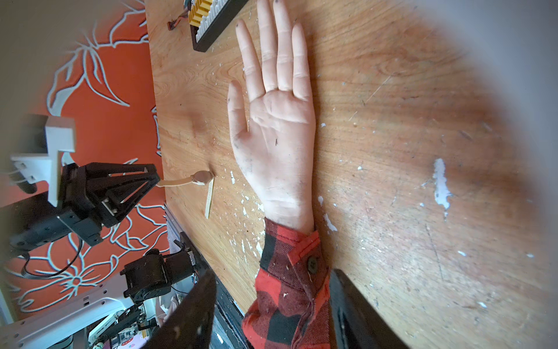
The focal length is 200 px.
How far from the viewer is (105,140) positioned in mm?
604

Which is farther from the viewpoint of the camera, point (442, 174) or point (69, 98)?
point (69, 98)

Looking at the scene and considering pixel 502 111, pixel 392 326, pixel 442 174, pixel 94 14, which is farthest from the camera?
pixel 94 14

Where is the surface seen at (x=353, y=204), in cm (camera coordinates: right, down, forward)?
(6.8, 2.6, 16.4)

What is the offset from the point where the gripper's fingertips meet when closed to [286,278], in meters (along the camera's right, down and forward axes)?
(0.011, 0.038, 0.076)

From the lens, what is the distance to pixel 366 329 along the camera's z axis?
61 millimetres

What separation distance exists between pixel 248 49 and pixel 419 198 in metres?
0.187

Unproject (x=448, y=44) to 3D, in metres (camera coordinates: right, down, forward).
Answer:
(0.098, -0.065, 0.108)

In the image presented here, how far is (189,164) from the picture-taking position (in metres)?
0.469

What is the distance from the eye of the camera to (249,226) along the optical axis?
11.64 inches

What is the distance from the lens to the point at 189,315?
0.068 meters

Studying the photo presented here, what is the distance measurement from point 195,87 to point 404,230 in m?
0.391

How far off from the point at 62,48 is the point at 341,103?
75.2cm

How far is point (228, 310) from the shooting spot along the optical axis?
412 mm

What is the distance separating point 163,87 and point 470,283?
659mm

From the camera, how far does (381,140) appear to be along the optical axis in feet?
0.463

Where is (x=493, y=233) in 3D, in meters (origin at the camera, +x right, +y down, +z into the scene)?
(0.119, 0.032, 0.105)

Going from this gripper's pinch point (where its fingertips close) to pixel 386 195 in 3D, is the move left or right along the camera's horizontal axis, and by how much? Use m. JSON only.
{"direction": "right", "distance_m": 0.083}

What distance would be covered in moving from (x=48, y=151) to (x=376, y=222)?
0.324 m

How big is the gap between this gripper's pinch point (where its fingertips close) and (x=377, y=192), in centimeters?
10.1

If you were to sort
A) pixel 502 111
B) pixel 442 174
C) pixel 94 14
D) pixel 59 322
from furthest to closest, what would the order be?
pixel 94 14 → pixel 59 322 → pixel 442 174 → pixel 502 111

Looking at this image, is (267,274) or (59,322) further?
(59,322)

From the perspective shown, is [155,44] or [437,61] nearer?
[437,61]

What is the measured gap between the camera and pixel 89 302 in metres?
0.382

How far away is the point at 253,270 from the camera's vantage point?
0.998ft

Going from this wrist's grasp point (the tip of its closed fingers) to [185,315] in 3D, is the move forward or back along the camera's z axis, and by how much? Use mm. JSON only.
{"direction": "back", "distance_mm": 27}

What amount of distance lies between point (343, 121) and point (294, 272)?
12.7 cm
